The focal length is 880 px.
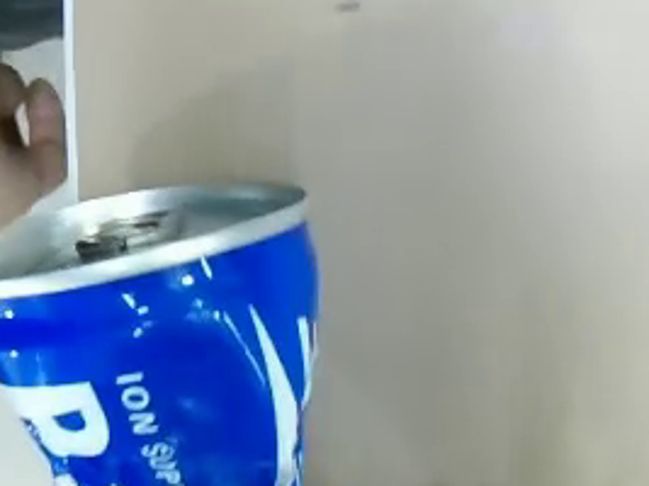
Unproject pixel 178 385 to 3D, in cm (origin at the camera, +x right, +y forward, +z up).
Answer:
(-1.6, 9.7, -1.6)

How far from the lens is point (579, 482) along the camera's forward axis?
15.0 centimetres

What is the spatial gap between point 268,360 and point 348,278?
0.05 m

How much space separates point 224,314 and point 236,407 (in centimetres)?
1.1

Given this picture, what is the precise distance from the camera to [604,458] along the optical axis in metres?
0.15

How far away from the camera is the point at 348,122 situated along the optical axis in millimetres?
141

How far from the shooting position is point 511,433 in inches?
5.86

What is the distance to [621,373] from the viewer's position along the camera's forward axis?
146 mm

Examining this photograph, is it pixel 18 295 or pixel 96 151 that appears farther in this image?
pixel 96 151

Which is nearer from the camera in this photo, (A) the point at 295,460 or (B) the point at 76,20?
(A) the point at 295,460

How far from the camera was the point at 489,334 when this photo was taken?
0.479ft

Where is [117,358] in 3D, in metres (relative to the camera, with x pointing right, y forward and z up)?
(-0.023, 0.095, -0.013)

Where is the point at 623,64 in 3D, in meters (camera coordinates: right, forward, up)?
(0.048, 0.136, 0.029)

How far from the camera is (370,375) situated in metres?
0.15

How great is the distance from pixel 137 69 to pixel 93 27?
1.0 cm

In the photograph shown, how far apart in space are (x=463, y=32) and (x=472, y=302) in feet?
0.14

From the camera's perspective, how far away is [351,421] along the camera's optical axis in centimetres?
15.0

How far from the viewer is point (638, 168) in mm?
139

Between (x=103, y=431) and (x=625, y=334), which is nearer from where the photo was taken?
(x=103, y=431)

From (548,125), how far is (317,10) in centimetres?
4.1

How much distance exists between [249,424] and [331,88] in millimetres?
61
